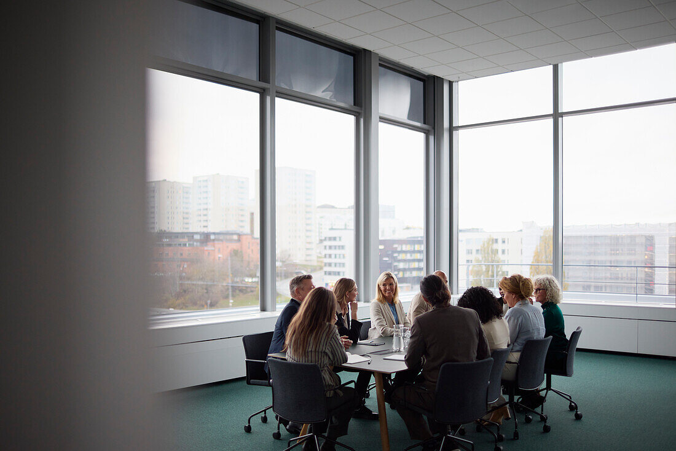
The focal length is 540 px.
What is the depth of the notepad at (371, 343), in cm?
456.2
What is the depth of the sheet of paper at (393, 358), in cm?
395.3
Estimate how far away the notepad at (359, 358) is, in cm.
390.4
